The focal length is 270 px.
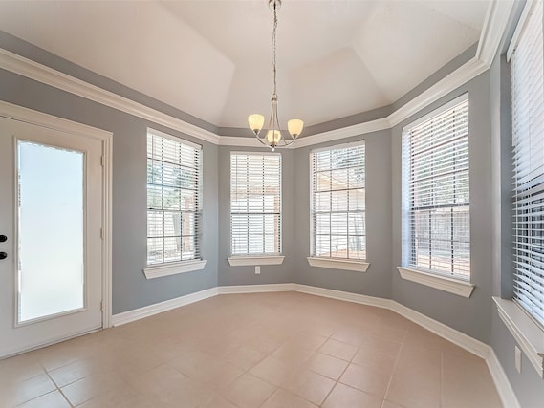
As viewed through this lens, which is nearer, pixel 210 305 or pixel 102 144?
pixel 102 144

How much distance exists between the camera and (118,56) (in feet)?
9.32

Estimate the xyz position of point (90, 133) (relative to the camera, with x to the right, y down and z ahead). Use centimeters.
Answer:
(-197, -77, 282)

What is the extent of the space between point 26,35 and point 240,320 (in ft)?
11.7

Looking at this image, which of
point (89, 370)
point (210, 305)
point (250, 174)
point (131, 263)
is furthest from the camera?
point (250, 174)

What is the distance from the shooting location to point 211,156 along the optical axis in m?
4.33

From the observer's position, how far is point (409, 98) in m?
3.42

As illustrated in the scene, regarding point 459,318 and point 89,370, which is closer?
point 89,370

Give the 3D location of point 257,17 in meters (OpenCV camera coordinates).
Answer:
(-0.16, -1.97, 2.83)

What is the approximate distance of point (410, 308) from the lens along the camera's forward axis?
133 inches

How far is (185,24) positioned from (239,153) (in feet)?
6.58

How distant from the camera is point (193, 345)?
101 inches

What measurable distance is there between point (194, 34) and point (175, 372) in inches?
134

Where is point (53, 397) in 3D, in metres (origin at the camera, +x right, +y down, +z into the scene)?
(-1.50, 1.32, 1.78)

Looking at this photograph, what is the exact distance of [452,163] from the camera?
2.85m

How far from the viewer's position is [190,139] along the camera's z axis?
4025 millimetres

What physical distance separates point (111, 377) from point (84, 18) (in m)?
3.14

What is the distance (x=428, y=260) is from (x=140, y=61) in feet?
13.2

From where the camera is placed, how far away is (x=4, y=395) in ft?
5.83

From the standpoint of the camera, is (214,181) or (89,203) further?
(214,181)

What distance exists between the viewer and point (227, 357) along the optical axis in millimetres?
2344

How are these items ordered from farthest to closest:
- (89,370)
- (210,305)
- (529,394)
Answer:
(210,305) → (89,370) → (529,394)

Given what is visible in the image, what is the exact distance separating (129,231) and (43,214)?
34.1 inches
